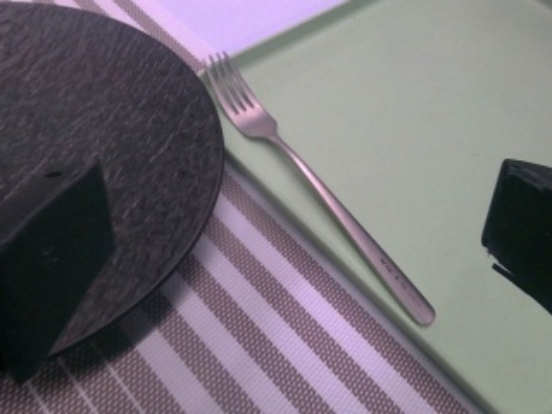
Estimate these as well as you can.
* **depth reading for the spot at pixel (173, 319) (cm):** 17.0
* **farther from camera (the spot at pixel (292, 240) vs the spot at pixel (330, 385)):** spot at pixel (292, 240)
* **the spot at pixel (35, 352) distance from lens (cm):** 6.4
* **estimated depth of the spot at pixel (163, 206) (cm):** 17.8
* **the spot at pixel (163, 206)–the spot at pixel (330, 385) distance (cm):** 11.2
